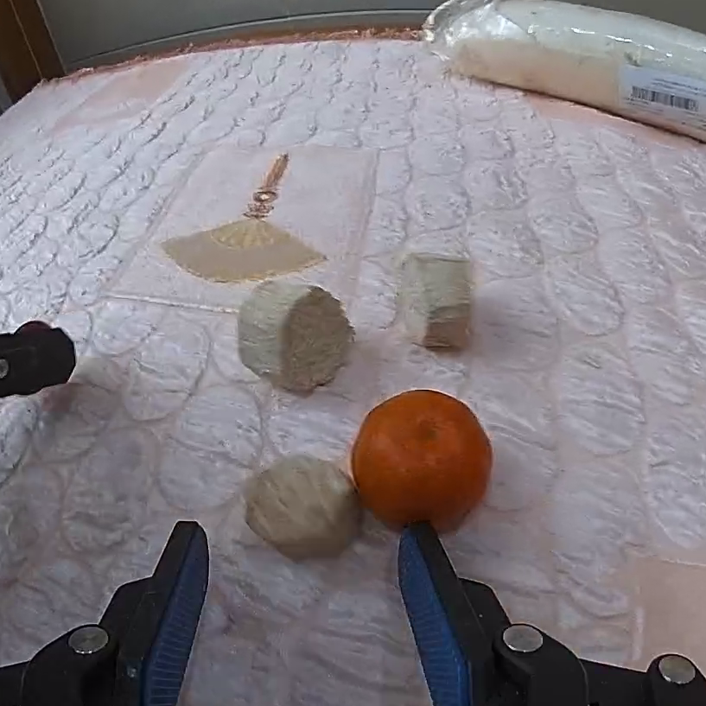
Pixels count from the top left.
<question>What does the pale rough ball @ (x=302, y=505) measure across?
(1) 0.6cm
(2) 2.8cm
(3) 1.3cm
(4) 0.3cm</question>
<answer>2</answer>
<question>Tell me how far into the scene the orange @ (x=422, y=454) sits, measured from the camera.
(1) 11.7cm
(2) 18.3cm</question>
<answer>1</answer>
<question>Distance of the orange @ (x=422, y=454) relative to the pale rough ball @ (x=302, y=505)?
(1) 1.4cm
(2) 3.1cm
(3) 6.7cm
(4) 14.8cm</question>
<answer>2</answer>
